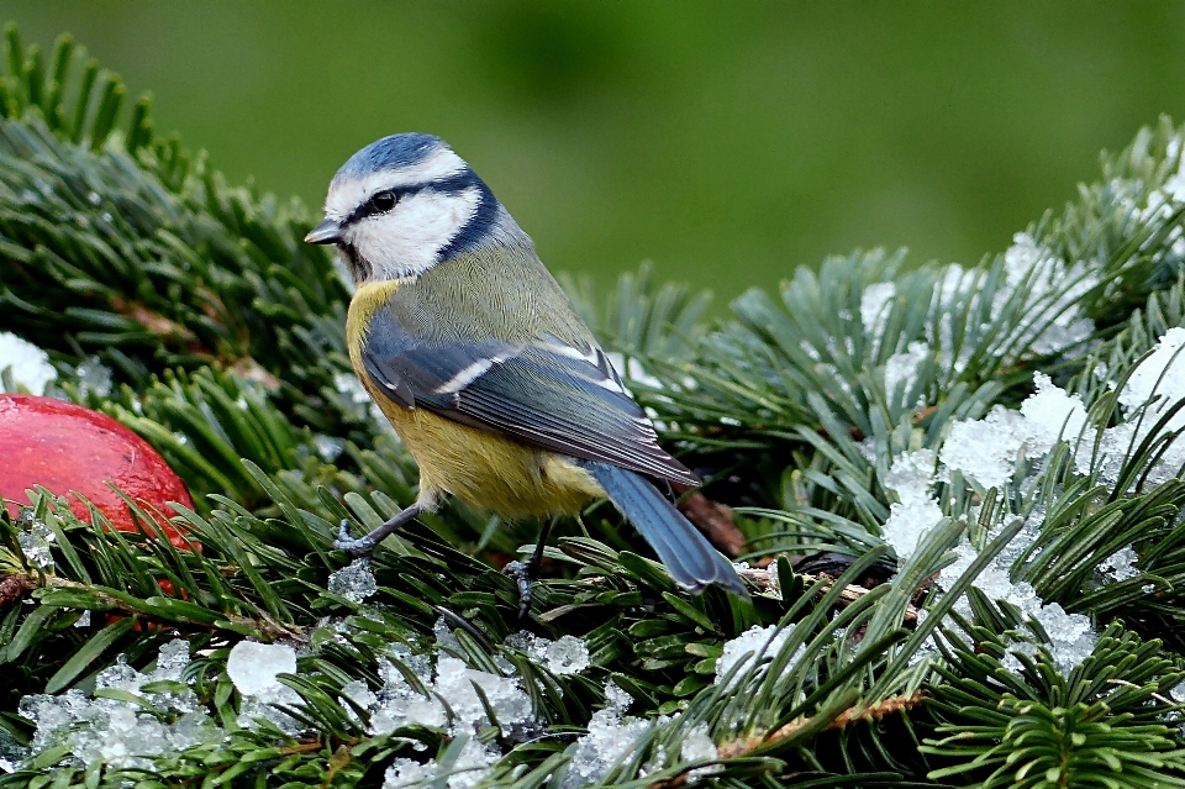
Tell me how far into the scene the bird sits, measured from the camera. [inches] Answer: 13.5
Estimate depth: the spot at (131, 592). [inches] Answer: 9.4
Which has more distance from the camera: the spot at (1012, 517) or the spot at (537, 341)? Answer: spot at (537, 341)
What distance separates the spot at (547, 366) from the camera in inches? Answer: 13.4
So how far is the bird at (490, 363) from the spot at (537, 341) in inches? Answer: 0.4
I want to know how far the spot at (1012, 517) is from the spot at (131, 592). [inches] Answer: 4.7
